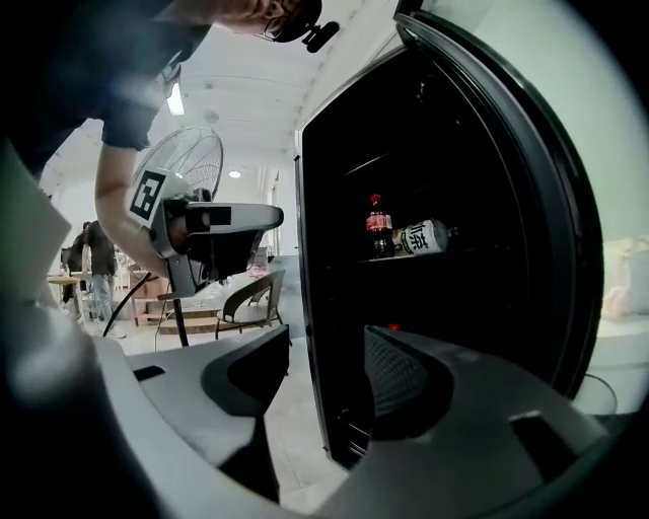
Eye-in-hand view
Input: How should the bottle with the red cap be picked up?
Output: Grip it gently but firmly around its body and keep it upright as you lift it out.
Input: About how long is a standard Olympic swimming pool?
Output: An Olympic swimming pool is 50 metres long.
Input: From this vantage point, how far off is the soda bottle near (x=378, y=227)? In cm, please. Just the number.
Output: 33.7
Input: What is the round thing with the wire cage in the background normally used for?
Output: It is a fan, used to move air and keep people cool.
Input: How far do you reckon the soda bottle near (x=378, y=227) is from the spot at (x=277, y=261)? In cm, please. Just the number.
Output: 123.9
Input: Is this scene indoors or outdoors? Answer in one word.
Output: Indoors
